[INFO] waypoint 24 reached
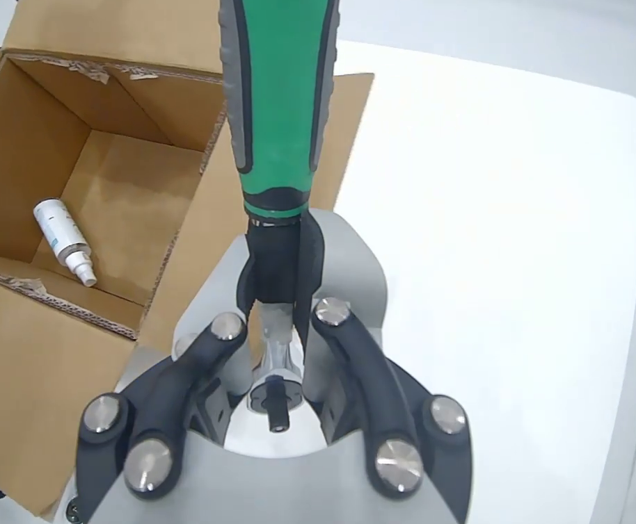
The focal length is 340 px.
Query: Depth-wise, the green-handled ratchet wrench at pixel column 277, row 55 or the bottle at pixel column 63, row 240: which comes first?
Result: green-handled ratchet wrench
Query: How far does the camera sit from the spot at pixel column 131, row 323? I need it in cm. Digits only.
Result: 28.5
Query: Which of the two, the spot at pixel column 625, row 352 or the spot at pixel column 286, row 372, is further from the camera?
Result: spot at pixel column 625, row 352
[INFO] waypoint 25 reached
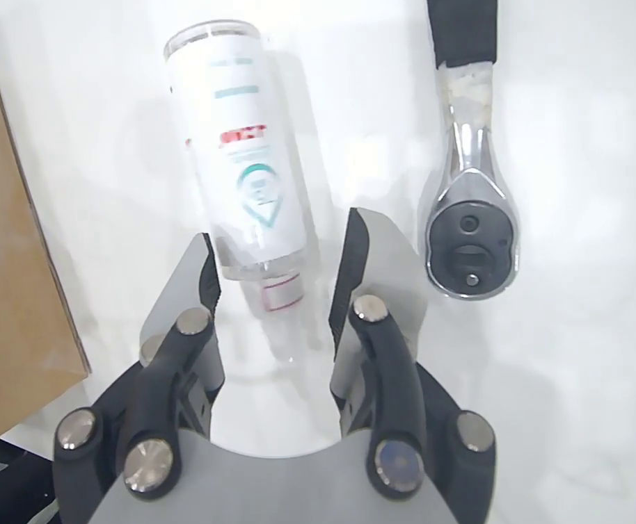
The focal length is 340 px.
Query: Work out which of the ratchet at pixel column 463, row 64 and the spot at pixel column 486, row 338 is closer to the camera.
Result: ratchet at pixel column 463, row 64
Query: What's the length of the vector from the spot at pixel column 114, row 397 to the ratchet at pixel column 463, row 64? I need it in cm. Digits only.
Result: 13.3
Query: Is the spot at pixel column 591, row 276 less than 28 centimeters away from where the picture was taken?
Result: yes
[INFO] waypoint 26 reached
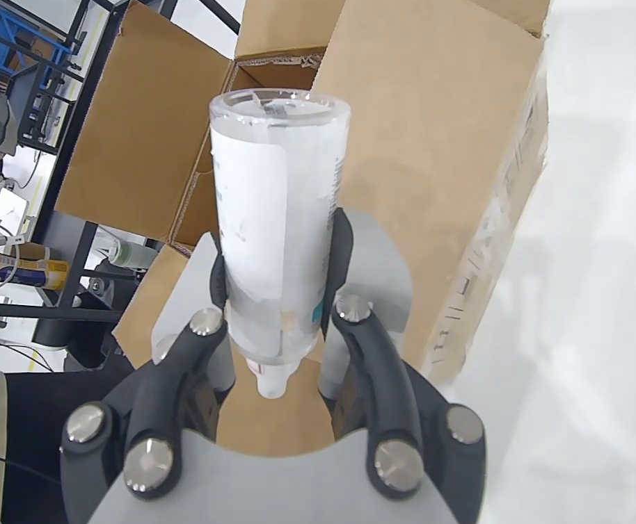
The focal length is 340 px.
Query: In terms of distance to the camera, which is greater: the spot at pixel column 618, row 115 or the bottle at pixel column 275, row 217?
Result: spot at pixel column 618, row 115
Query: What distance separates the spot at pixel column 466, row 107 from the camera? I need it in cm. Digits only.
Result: 19.3
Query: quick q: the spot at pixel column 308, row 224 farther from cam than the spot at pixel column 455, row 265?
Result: no
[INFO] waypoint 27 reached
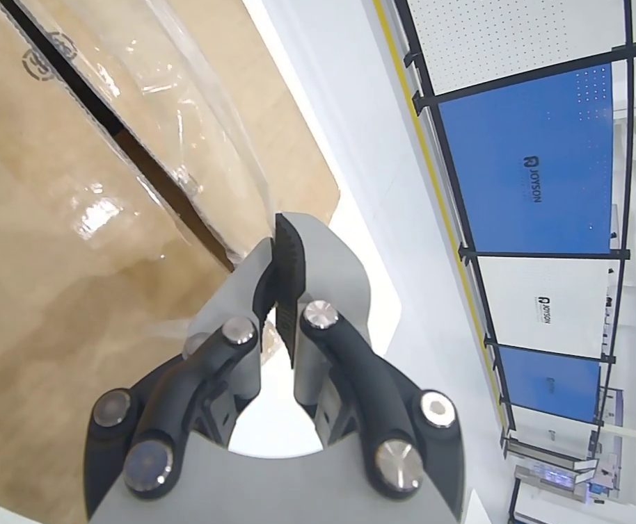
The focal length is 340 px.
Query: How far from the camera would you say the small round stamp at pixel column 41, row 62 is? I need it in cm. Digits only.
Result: 9.0
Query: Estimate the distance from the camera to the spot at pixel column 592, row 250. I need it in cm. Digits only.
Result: 256.9
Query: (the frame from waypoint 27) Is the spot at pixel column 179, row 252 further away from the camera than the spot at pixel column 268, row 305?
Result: yes
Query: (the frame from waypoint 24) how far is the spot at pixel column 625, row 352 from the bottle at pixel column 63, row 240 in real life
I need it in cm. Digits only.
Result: 64.1
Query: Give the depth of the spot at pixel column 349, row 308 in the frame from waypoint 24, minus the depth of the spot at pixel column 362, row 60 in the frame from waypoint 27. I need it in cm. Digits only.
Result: -168.0
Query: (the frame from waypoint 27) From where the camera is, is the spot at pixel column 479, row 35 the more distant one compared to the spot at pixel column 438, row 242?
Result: no
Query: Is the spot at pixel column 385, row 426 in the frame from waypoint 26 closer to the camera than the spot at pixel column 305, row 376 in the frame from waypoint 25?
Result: yes
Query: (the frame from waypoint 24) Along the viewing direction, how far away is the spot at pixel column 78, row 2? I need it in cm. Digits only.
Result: 28.3
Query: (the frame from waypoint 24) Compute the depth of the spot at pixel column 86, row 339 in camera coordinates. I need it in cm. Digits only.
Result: 24.0
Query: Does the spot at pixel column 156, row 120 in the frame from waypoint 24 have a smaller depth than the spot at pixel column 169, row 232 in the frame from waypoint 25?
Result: no
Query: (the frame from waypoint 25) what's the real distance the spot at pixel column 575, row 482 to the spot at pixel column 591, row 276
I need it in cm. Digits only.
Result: 9.5
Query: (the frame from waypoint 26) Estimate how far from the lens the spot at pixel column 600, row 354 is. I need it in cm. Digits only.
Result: 29.6
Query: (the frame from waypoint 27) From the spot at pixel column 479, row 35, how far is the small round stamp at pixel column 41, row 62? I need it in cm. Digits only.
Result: 237.1
